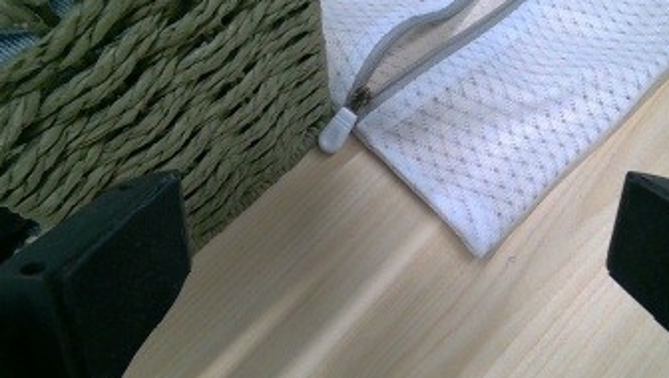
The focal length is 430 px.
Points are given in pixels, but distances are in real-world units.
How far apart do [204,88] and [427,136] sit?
3.84 inches

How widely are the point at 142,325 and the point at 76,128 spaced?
0.143ft

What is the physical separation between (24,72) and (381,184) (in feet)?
0.404

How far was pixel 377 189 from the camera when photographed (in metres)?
0.174

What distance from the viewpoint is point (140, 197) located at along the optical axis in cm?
7.6

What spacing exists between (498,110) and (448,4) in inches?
2.34

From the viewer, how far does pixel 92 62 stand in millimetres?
83

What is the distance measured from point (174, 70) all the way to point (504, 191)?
0.126m

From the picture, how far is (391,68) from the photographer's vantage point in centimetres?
18.7

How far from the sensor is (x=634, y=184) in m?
0.077

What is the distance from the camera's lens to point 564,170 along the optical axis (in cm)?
16.8

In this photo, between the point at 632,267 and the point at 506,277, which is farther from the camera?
the point at 506,277

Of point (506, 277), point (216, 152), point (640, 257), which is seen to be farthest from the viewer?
point (506, 277)

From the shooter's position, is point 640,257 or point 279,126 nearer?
point 640,257

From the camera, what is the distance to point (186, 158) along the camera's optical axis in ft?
0.403

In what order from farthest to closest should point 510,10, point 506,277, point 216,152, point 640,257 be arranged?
point 510,10, point 506,277, point 216,152, point 640,257

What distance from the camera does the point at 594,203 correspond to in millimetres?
163

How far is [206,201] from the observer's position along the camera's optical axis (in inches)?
5.72

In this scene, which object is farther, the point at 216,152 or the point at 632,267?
the point at 216,152

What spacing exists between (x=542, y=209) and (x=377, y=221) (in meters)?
0.065

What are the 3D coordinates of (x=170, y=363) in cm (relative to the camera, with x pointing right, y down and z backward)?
(-5.8, 6.2, -15.8)

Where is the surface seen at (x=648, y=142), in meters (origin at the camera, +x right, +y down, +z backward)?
(0.131, -0.020, -0.170)

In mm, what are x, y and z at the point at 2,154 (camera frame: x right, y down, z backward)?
(-59, -6, -81)
